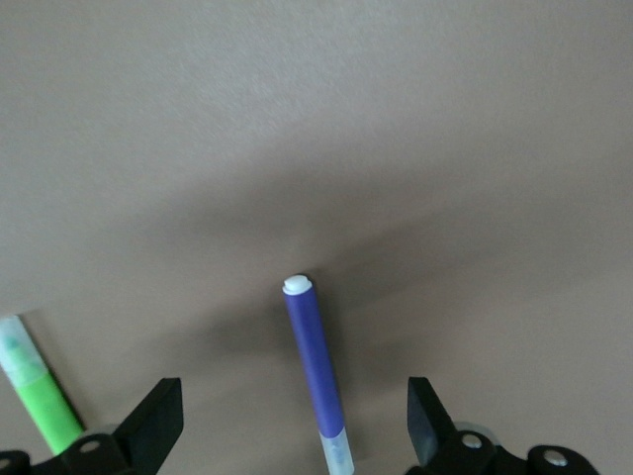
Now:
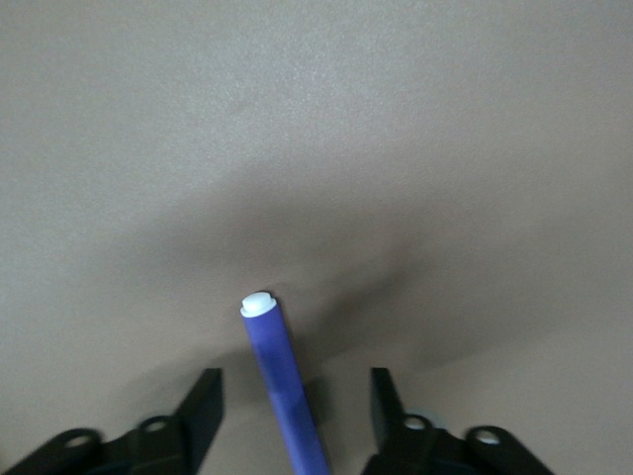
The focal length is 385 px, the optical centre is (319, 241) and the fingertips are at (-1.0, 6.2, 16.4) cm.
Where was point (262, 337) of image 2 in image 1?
[299, 313]
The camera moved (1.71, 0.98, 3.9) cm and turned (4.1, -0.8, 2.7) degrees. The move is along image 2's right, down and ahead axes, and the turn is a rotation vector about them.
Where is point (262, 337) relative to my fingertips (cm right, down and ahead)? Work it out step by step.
Same point in image 1: (299, 313)
Lens distortion: small
Without the rotation = (299, 313) rotated by (-4.1, 0.8, -2.7) degrees = (308, 343)
Disparity in x = 308 - 262 = 46 px
Pixels from centre = 308 - 319 = -11 px
Depth = (focal length * move right - pixels from centre * move ahead) / disparity = (385 * 1.71 - (-11) * 3.9) / 46 = (658.35 - (-42.9)) / 46 = 701.25 / 46 = 15.2 cm
Right of the camera = (x - centre x) * depth / focal length = (262 - 319) * 15.2 / 385 = -2.3 cm
Down from the camera = (y - centre y) * depth / focal length = (337 - 241) * 15.2 / 385 = 3.8 cm
Offset = (right, down, depth) - fingertips = (-2.3, 3.8, 15.2) - (-1.0, 6.2, 16.4) = (-1.3, -2.4, -1.2) cm
If I closed now, would that point be between the fingertips? no
